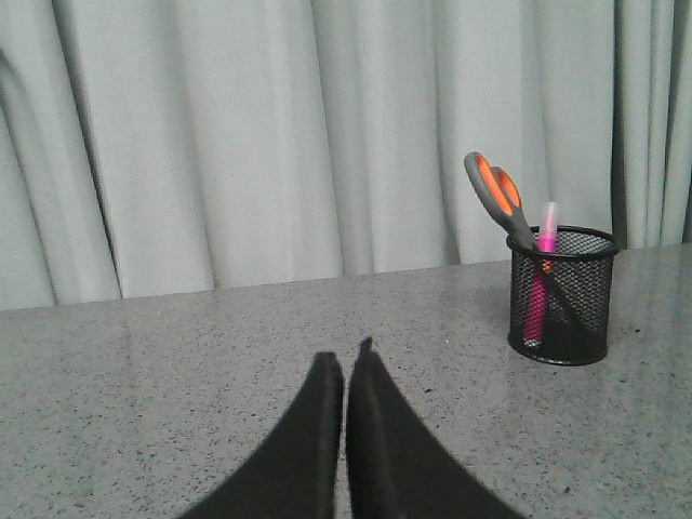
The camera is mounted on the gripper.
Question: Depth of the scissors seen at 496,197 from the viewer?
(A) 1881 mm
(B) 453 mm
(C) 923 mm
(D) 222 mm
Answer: B

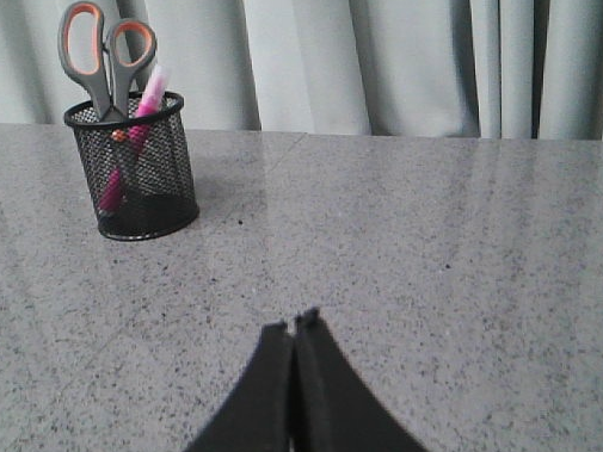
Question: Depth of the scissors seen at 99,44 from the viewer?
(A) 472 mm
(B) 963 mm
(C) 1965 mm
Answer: A

